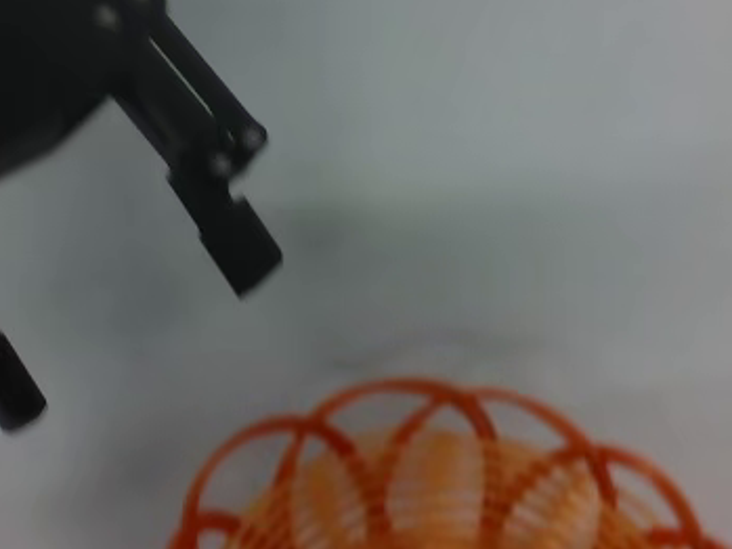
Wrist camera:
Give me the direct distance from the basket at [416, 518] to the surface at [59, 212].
14.6 cm
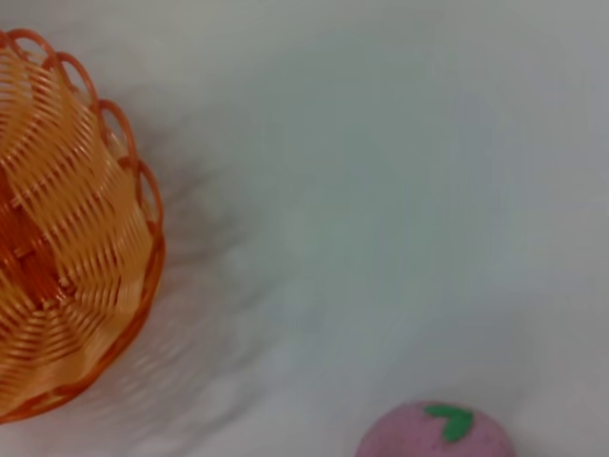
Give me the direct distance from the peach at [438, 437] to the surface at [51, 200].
18.1 cm
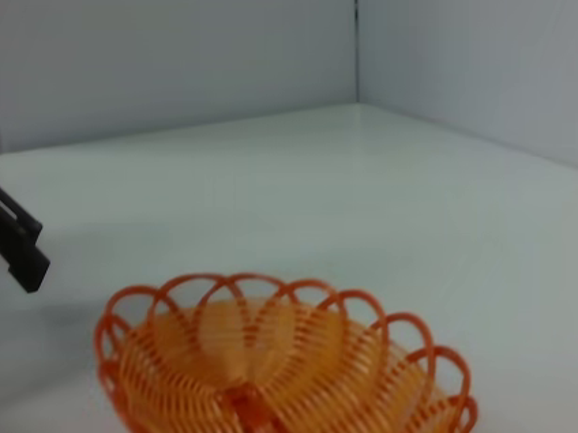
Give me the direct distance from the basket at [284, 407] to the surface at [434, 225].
25.1 cm
